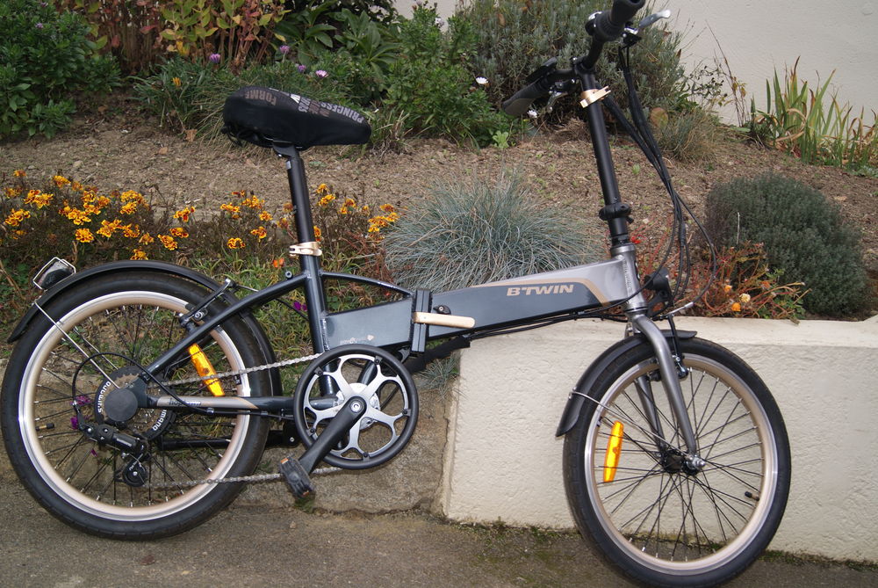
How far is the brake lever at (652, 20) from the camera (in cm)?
159.0
